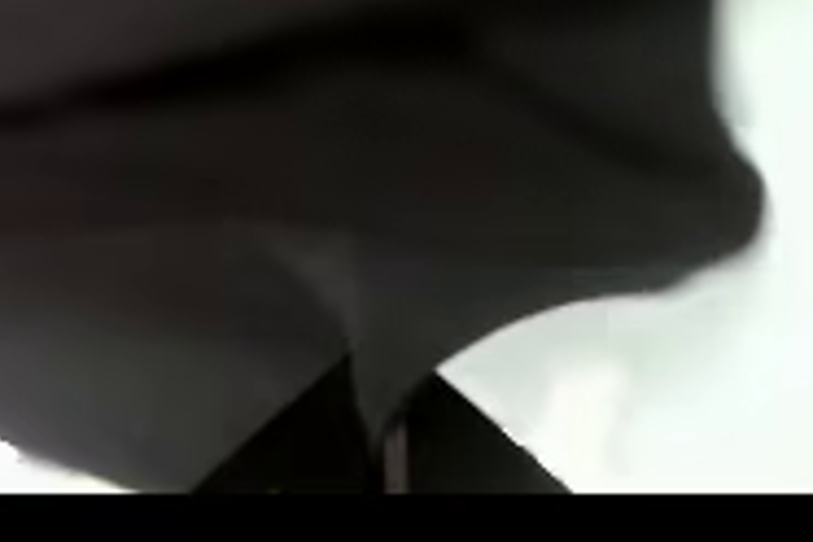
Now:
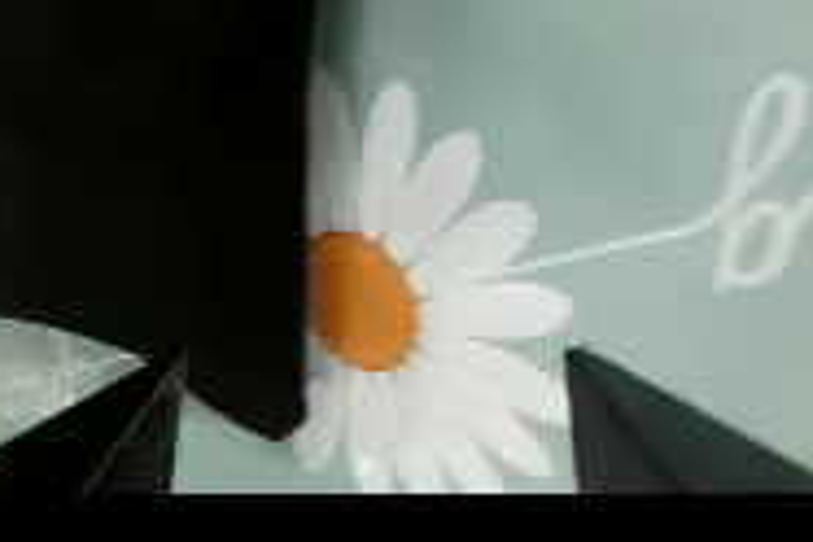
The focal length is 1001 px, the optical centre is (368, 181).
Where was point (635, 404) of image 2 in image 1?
on the gripper
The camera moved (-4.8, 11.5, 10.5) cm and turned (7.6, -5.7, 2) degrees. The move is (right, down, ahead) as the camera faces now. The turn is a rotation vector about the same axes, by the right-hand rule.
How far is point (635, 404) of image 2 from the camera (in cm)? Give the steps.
Same point in image 1: it moves with the camera, so can't triangulate
Depth by eye ≈ 16.4 cm
